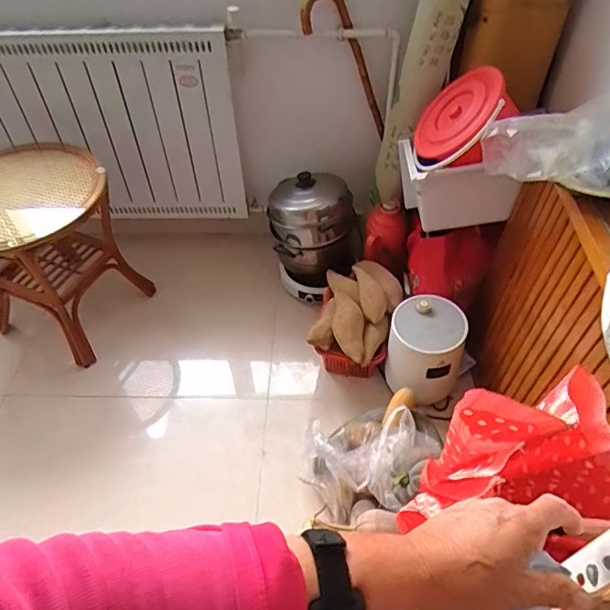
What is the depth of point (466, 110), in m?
1.181
